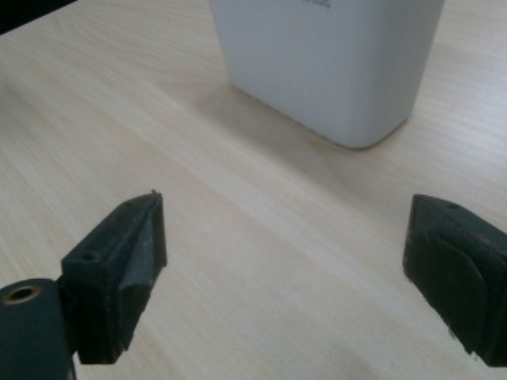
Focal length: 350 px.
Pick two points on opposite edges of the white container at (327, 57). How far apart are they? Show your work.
Physical span: about 13.7 cm
Edge pixels: (228, 73), (422, 73)
Span in the image = 422 - 228 = 194 px
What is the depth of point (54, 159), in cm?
25.8
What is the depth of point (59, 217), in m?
0.22
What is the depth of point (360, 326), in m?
0.15
